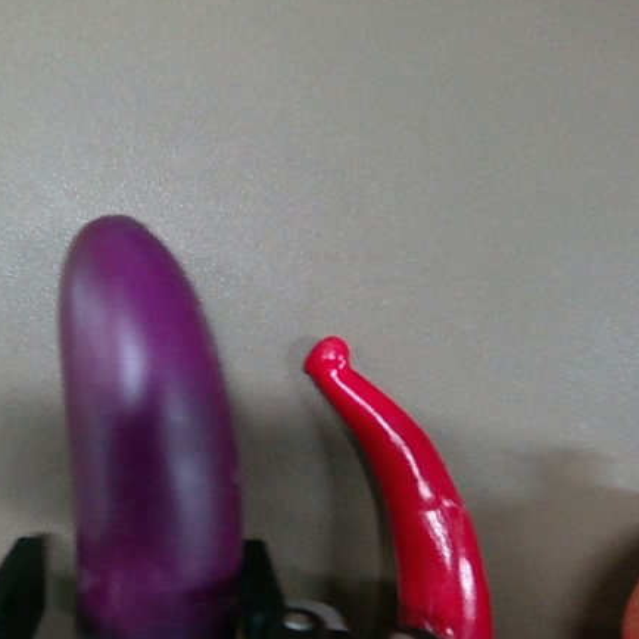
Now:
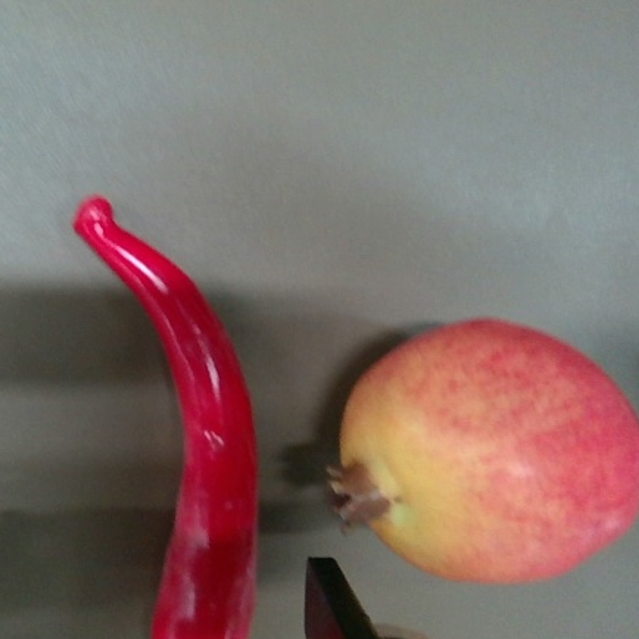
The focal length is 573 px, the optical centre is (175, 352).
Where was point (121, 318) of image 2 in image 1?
[341, 468]
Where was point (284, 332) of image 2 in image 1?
[531, 511]
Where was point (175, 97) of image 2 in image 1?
[428, 243]
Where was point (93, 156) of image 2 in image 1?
[334, 295]
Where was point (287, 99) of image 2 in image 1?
[554, 251]
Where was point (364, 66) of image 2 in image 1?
out of view
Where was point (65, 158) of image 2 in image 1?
[306, 294]
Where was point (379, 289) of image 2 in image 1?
out of view
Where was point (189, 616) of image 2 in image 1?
out of view
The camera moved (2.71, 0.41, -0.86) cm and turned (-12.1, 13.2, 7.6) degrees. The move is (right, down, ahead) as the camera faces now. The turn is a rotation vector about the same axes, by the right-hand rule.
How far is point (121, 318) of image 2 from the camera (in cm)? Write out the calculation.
Same point in image 1: (341, 468)
Lens distortion: small
Without the rotation = (341, 468) rotated by (12.1, -13.2, -7.6) degrees = (208, 330)
Shift in x = 208 - 121 = 87 px
Pixels from centre = 208 - 175 = 33 px
Depth = (focal length * move right - pixels from centre * move ahead) / shift = (573 * 2.71 - 33 * (-0.86)) / 87 = (1552.83 - (-28.38)) / 87 = 1581.21 / 87 = 18.2 cm
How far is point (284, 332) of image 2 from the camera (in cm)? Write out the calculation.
Same point in image 1: (531, 511)
Lens distortion: small
Without the rotation = (531, 511) rotated by (12.1, -13.2, -7.6) degrees = (370, 343)
Shift in x = 370 - 284 = 86 px
Pixels from centre = 370 - 175 = 195 px
Depth = (focal length * move right - pixels from centre * move ahead) / shift = (573 * 2.71 - 195 * (-0.86)) / 86 = (1552.83 - (-167.7)) / 86 = 1720.53 / 86 = 20.0 cm
